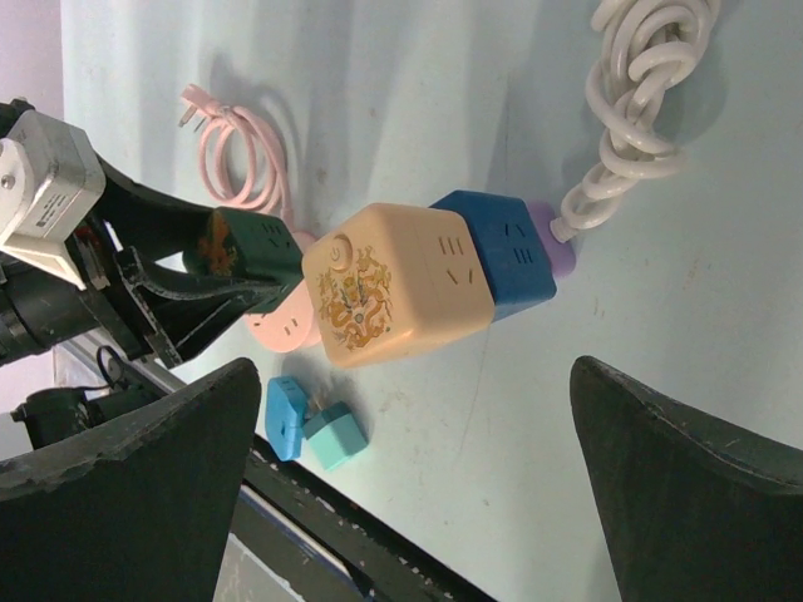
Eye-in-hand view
[request] Align with the plug @ (515, 262): left or right?
[reply] right
[request] Give the lateral move that would center the gripper on the small round button @ (341, 245). [mm] Use signs: + is right.
[reply] -29
[request] What is the remaining forward travel for the fingers to reach the pink round socket @ (282, 329) (mm)?
[reply] 185
[request] Does the TCP fall short of the plug @ (515, 262) after 200 mm along its heading?
[reply] No.
[request] How far into the scene is the small round button @ (341, 245), counting from the camera (mm)?
[reply] 219
[request] How far do the fingertips need to slide left or right to match up with the pink round socket @ (282, 329) (mm)? Use signs: + is right.
[reply] -108
